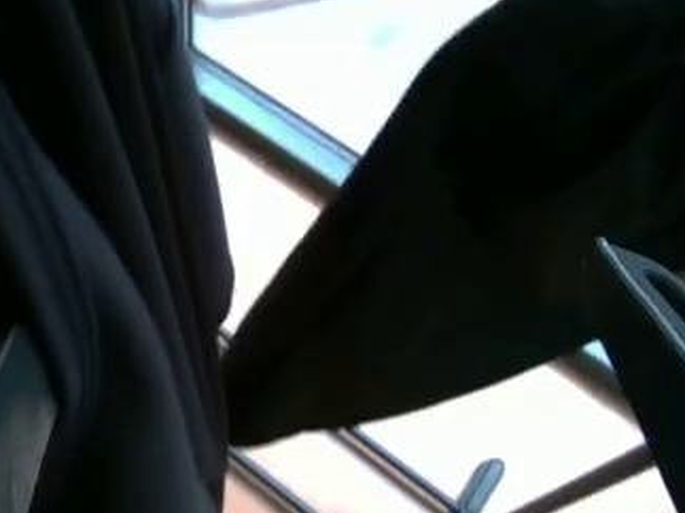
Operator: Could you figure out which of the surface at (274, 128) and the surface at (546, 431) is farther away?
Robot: The surface at (274, 128).
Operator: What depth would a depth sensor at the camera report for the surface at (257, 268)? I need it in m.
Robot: 1.23 m.
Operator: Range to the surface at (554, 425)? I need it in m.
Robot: 1.17 m.
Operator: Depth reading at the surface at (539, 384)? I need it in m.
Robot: 1.20 m.
